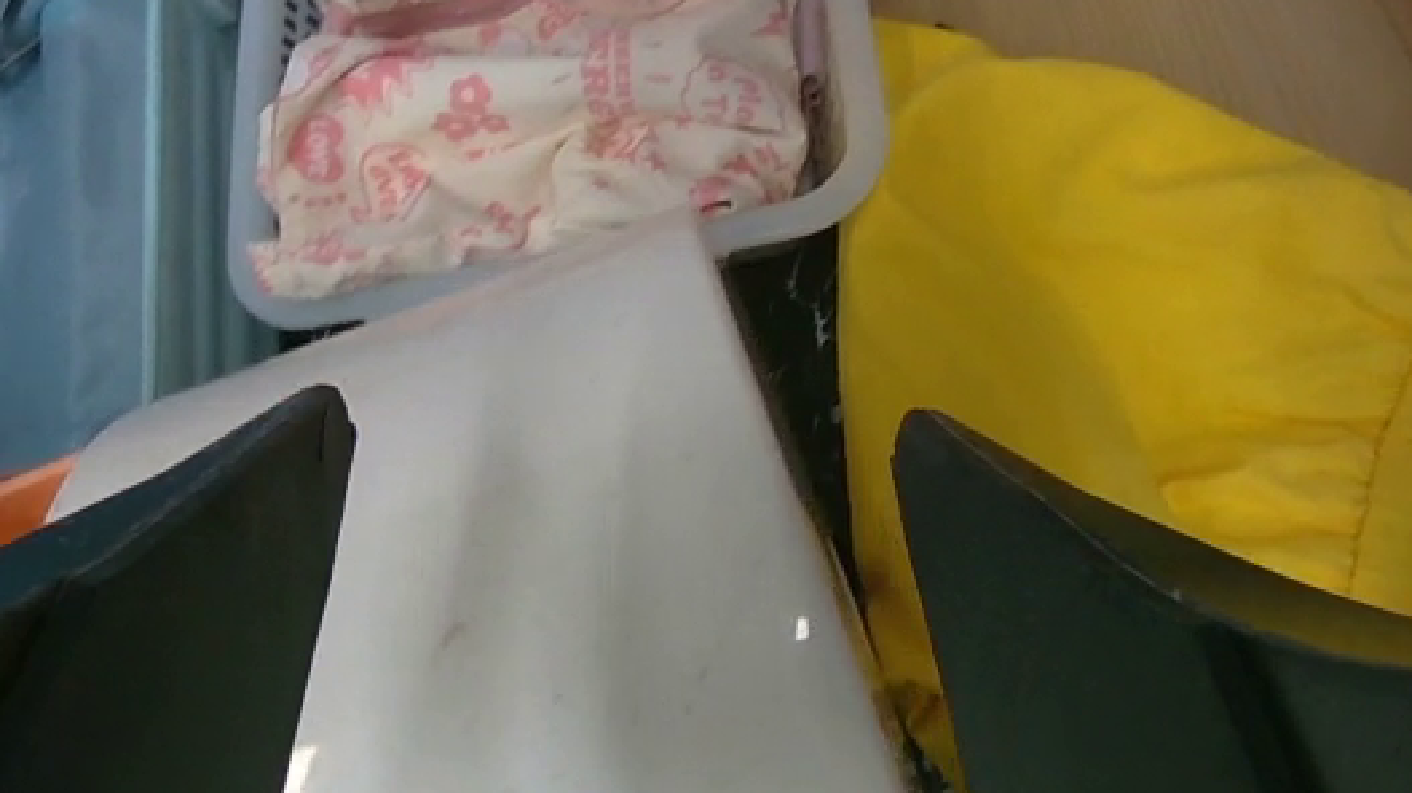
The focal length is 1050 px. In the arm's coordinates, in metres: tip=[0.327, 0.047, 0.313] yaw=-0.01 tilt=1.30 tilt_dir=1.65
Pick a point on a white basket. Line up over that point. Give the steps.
White basket: pixel (279, 12)
Spot straight below the gripper: (689, 505)
Offset right in the picture ≈ -0.216 m
Offset up in the picture ≈ 0.269 m
Picture right, in the arm's axes = (cos(yaw), sin(yaw)) = (cos(-0.01), sin(-0.01)) = (1.000, -0.010)
Picture up, in the arm's axes = (-sin(yaw), cos(yaw)) = (0.010, 1.000)
Move = offset right × picture right + offset up × picture up = -0.216 × (1.000, -0.010) + 0.269 × (0.010, 1.000) = (-0.213, 0.271) m
New position = tip + move = (0.327, 0.047) + (-0.213, 0.271) = (0.114, 0.318) m
Distance to move = √((-0.213)² + 0.271²) = 0.345 m
Lined up already (within 0.02 m)? 0.345 ≥ 0.02, so no
